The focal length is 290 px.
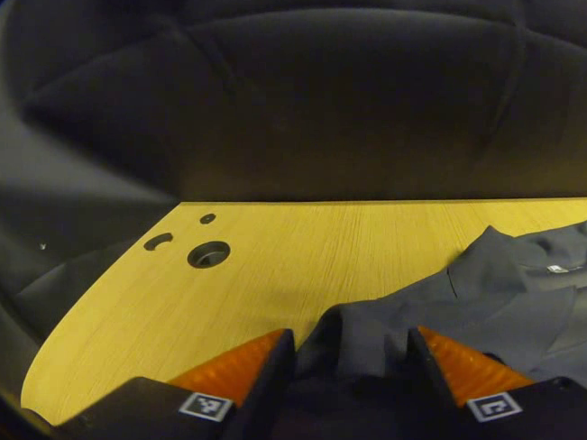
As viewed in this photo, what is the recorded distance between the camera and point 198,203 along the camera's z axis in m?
0.449

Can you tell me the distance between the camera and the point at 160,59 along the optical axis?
25.1cm

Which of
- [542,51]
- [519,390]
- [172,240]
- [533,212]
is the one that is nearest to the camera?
[519,390]

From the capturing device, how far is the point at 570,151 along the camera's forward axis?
22.4cm

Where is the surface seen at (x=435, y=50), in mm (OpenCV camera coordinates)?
(121, -177, 197)

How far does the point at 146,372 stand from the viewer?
18.4 centimetres

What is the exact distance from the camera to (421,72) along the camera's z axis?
218 mm

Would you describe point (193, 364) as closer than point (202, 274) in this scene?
Yes

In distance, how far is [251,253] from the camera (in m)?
0.316

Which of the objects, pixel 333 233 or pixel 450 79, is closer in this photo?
pixel 450 79

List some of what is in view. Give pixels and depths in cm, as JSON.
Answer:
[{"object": "table", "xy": [280, 271], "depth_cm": 28.1}]

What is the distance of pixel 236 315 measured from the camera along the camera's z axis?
0.785 feet

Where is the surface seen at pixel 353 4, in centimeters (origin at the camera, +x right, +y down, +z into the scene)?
(3.9, -21.2, 18.1)

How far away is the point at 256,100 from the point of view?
280 millimetres

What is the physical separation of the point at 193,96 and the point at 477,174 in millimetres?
353

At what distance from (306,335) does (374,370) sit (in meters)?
0.070

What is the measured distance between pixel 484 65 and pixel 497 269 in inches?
8.64

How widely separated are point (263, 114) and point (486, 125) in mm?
244
